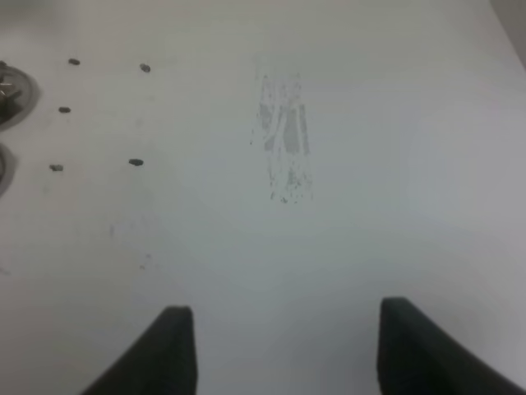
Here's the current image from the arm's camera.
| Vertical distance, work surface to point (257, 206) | 0 millimeters |
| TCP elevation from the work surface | 240 millimeters |
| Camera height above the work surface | 356 millimeters |
